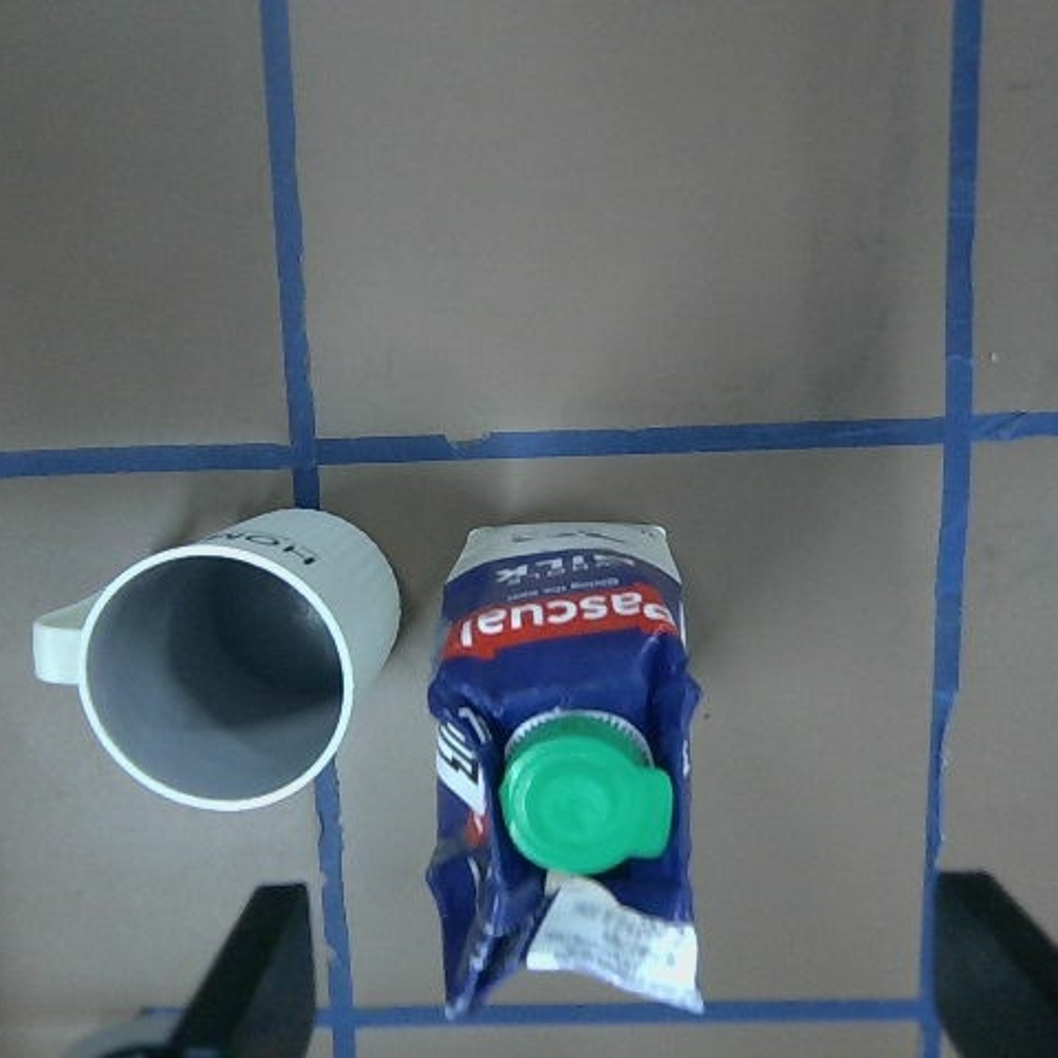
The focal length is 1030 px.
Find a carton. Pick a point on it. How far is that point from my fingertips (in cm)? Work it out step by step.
Where the fingertips would meet: at (615, 898), depth ≈ 16.0 cm
Carton: at (565, 770), depth ≈ 23.3 cm
Forward = object depth - fingertip depth = 23.3 - 16.0 = 7.3 cm
Right of the fingertips ≈ -0.6 cm
Down from the fingertips ≈ -0.3 cm
Straight-line distance = sqrt(forward^2 + right^2 + down^2) = sqrt(7.3^2 + (-0.6)^2 + (-0.3)^2) = 7.3 cm
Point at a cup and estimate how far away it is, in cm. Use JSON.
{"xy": [217, 673], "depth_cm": 38.8}
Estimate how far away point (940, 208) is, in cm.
36.5
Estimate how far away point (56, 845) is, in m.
0.42
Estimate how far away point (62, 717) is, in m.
0.41
